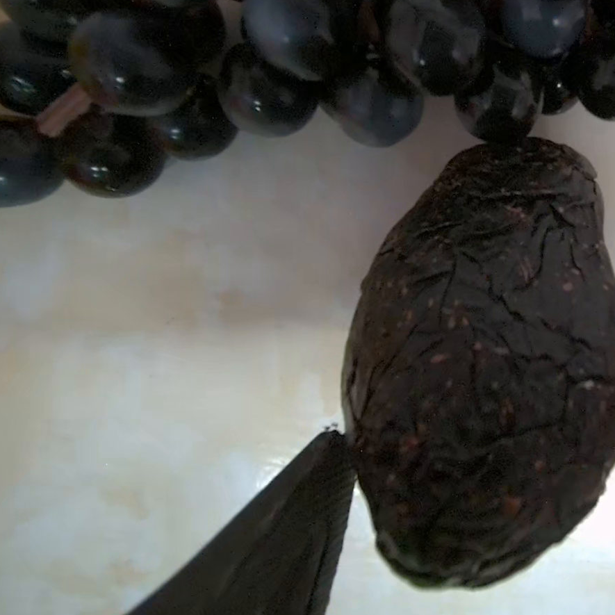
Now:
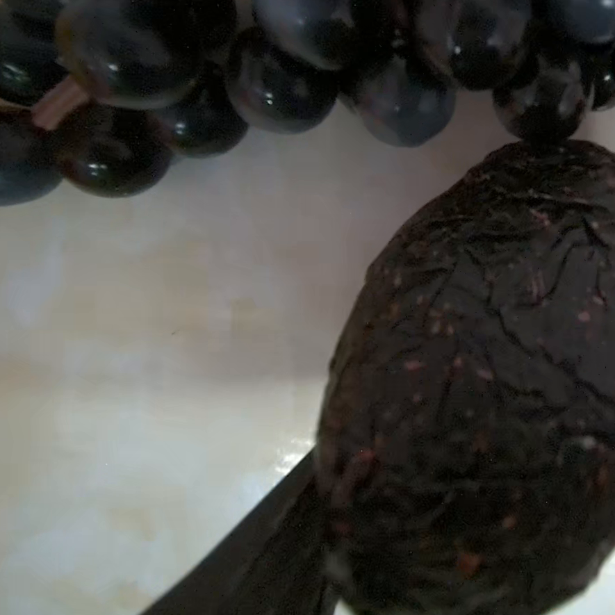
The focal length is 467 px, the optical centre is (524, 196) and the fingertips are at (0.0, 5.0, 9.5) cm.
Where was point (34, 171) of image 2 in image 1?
[37, 174]
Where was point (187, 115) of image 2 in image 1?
[181, 121]
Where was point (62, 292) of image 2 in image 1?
[62, 286]
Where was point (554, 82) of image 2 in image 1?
[508, 89]
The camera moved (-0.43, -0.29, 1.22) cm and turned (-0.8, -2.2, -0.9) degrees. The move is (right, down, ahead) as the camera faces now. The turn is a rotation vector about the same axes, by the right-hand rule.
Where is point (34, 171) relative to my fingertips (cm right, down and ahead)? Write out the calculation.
Same point in image 1: (37, 174)
Lens distortion: small
Corrected for the turn = (37, 174) rotated by (0.8, 2.2, 0.9) degrees = (73, 161)
Parallax in x = 73 − 34 = 39 px
Pixels from centre = 73 − 524 = -451 px
Depth = (focal length × move right − pixels from centre × move ahead) / parallax = (467 × (-0.43) − (-451) × 1.22) / 39 = (-200.81 − (-550.22)) / 39 = 349.41 / 39 = 9.0 cm
Right of the camera = (x − centre x) × depth / focal length = (34 − 524) × 9.0 / 467 = -9.4 cm
Down from the camera = (y − centre y) × depth / focal length = (171 − 196) × 9.0 / 467 = -0.5 cm
From the fingertips = (right, down, depth) − fingertips = (-9.4, -0.5, 9.0) − (0.0, 5.0, 9.5) = (-9.4, -5.5, -0.5) cm
If I closed now, would that point be between the fingertips? no
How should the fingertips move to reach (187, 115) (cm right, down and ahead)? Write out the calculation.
Same point in image 1: (181, 121)
Lens distortion: small
Corrected for the turn = (181, 121) rotated by (0.8, 2.2, 0.9) degrees = (208, 111)
Parallax in x = 208 − 187 = 21 px
Pixels from centre = 208 − 524 = -316 px
Depth = (focal length × move right − pixels from centre × move ahead) / parallax = (467 × (-0.43) − (-316) × 1.22) / 21 = (-200.81 − (-385.52)) / 21 = 184.71 / 21 = 8.8 cm
Right of the camera = (x − centre x) × depth / focal length = (187 − 524) × 8.8 / 467 = -6.4 cm
Down from the camera = (y − centre y) × depth / focal length = (115 − 196) × 8.8 / 467 = -1.5 cm
From the fingertips = (right, down, depth) − fingertips = (-6.4, -1.5, 8.8) − (0.0, 5.0, 9.5) = (-6.4, -6.5, -0.7) cm
If I closed now, would that point be between the fingertips? no
